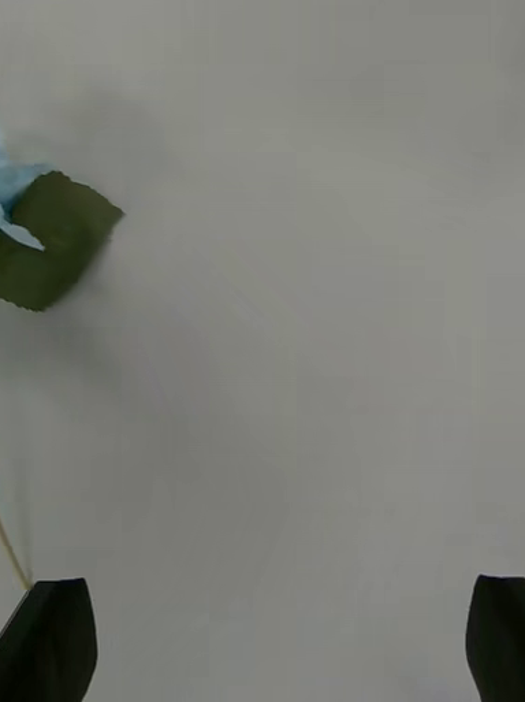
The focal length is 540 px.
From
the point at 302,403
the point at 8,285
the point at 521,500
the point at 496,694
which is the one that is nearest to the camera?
the point at 496,694

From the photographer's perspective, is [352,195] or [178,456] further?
[178,456]

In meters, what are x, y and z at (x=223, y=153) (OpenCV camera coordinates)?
(-0.020, -0.100, 0.269)

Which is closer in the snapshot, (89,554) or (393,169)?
(393,169)

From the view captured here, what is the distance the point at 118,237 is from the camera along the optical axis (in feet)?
0.992

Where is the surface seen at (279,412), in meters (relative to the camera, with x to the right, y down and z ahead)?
(0.008, 0.030, 0.266)

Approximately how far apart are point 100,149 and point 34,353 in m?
0.132

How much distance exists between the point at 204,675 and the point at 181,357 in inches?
6.83

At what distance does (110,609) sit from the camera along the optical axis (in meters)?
0.325

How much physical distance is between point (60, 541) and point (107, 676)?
0.277 feet

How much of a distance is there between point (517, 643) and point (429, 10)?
9.31 inches

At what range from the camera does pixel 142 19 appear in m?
0.285

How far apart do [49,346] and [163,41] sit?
0.188 metres

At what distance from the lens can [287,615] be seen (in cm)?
27.3

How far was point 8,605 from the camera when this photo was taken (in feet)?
1.194

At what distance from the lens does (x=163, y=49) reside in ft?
0.921

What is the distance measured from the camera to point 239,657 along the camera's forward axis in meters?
0.287

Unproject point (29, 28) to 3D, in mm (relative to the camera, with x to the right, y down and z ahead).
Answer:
(-144, -199, 321)

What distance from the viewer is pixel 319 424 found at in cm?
25.8

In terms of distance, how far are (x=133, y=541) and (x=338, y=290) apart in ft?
0.613

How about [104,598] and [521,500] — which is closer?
[521,500]

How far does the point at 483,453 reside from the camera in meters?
0.226

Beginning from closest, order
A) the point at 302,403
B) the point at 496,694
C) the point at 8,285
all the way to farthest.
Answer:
1. the point at 496,694
2. the point at 302,403
3. the point at 8,285
